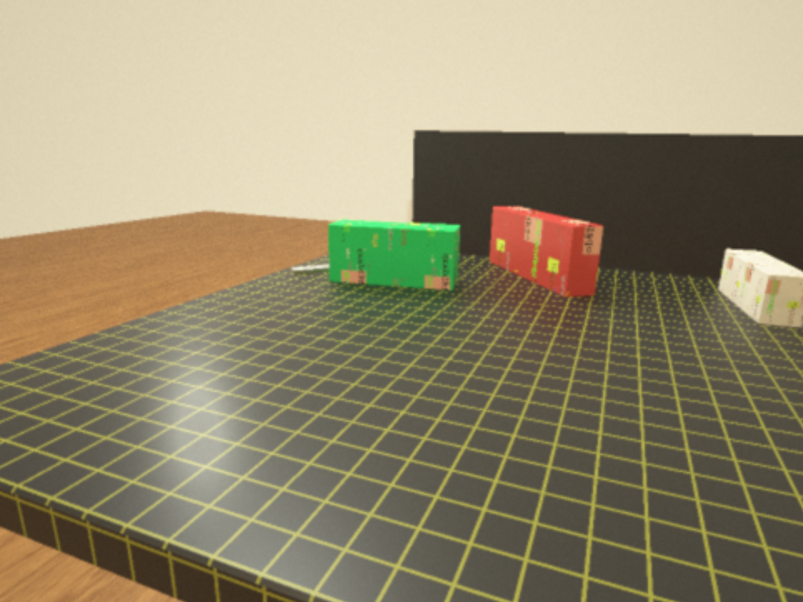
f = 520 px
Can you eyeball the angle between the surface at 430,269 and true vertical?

Approximately 0°.

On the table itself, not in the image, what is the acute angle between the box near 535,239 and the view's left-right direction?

Approximately 73°.

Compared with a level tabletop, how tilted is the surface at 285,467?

Approximately 0°.

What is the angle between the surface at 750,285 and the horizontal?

Approximately 90°.

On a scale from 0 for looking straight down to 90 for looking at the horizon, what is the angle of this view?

Approximately 74°.

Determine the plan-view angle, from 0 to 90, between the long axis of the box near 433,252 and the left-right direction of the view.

Approximately 13°.

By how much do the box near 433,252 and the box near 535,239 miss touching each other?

Approximately 97 millimetres.

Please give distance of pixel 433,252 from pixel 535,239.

Approximately 145 millimetres.

